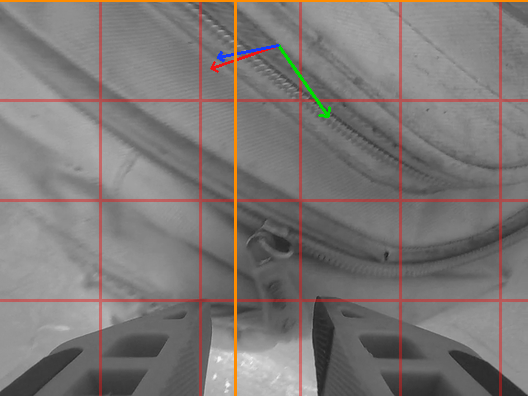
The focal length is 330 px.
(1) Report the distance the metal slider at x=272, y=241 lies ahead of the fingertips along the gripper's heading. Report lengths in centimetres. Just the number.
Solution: 1.1
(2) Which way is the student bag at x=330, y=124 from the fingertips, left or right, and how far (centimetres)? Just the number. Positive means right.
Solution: +1.9
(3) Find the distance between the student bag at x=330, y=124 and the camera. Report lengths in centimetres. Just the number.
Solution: 9.3
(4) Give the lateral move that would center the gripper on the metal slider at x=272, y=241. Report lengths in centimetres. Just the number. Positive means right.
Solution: +0.2
